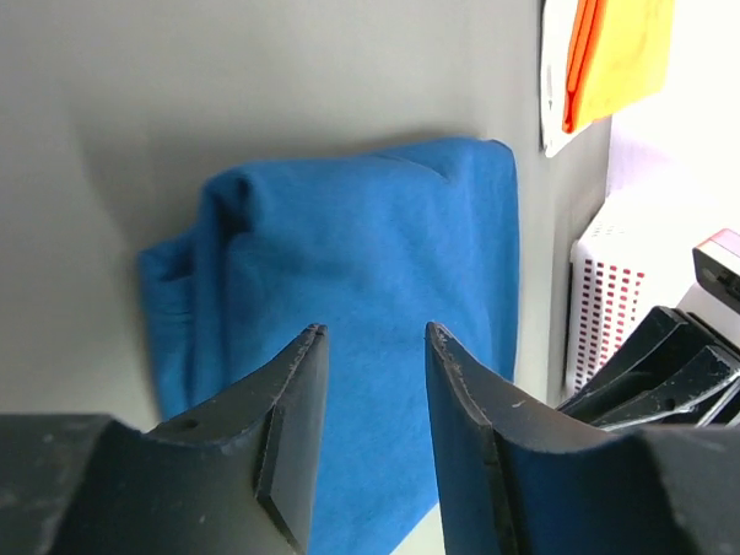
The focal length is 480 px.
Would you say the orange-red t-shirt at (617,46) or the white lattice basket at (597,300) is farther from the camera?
white lattice basket
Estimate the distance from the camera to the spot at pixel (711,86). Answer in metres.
0.575
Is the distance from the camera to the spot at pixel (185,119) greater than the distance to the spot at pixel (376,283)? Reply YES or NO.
NO
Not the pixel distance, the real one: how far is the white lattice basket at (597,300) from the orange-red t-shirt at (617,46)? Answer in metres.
0.267
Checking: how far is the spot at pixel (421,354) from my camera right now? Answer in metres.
0.237
